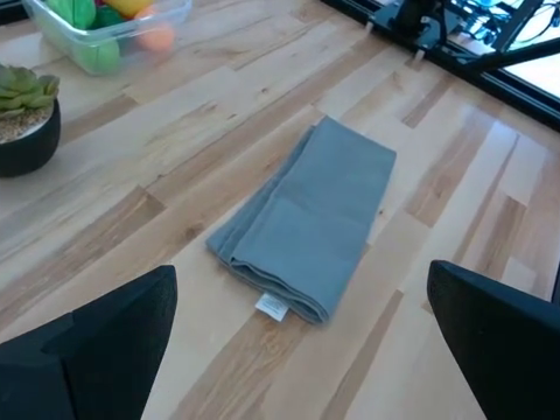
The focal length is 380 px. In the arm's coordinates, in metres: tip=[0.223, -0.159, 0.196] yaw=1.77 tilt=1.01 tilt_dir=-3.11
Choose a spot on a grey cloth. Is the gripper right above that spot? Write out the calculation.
Grey cloth: at (289, 244)
Going straight down, the gripper lands at: (208, 408)
Error right in the image ≈ 0.061 m
Error up in the image ≈ 0.137 m
Image right, in the arm's axes = (cos(yaw), sin(yaw)) = (cos(1.77), sin(1.77)) = (-0.198, 0.980)
Image up, in the arm's axes = (-sin(yaw), cos(yaw)) = (-0.980, -0.198)
Move = error right × image right + error up × image up = 0.061 × (-0.198, 0.980) + 0.137 × (-0.980, -0.198) = (-0.146, 0.033) m
Target = tip + move = (0.223, -0.159) + (-0.146, 0.033) = (0.077, -0.126) m
Length of the move = √((-0.146)² + 0.033²) = 0.150 m
Lined up (within 0.02 m)? 0.150 ≥ 0.02, so no
